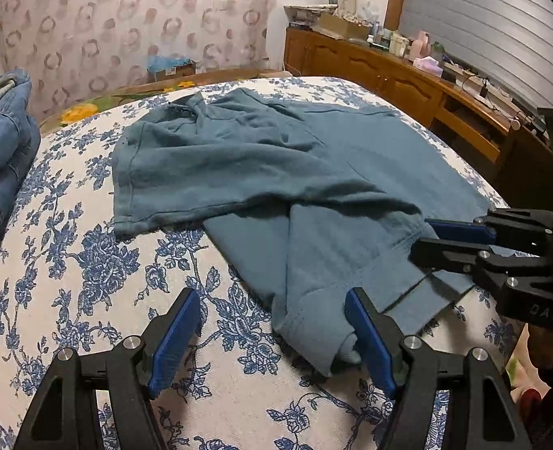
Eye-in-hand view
(1) Looking at this photo, what's the depth of the blue floral cover at (75, 262)?
Solution: The blue floral cover at (75, 262) lies at roughly 12.7 cm from the camera.
(2) Depth check: is the cluttered wooden sideboard at (401, 78) in front of the spot at (127, 210) from the camera's point of view? Yes or no?
Solution: no
(3) The spot at (484, 172): less than 200 cm from camera? Yes or no?
Solution: yes
